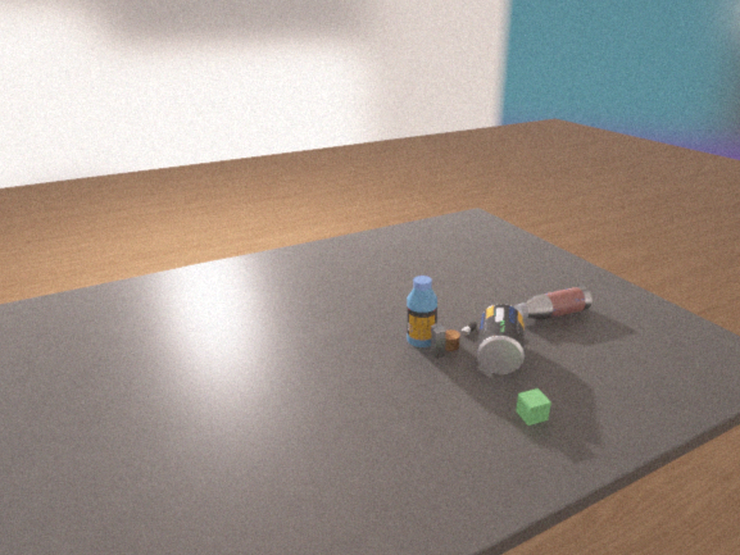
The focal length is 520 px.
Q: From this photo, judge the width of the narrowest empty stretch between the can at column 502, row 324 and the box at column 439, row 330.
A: About 5.4 cm.
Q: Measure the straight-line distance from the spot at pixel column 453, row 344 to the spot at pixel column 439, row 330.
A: About 4.9 cm.
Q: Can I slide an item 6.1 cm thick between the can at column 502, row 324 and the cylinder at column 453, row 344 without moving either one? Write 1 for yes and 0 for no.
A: 0
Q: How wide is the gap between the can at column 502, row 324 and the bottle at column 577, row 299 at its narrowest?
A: About 4.8 cm.
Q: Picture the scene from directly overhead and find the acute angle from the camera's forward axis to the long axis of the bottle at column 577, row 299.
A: About 73 deg.
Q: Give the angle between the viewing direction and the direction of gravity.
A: About 63 deg.
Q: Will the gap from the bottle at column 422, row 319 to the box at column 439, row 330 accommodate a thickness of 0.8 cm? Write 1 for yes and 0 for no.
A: 1
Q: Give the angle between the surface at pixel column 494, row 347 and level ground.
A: About 89 deg.
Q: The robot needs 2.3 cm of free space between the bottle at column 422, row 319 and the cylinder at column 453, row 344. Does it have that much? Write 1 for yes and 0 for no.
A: 0
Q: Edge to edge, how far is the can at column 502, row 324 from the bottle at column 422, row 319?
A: About 7.5 cm.
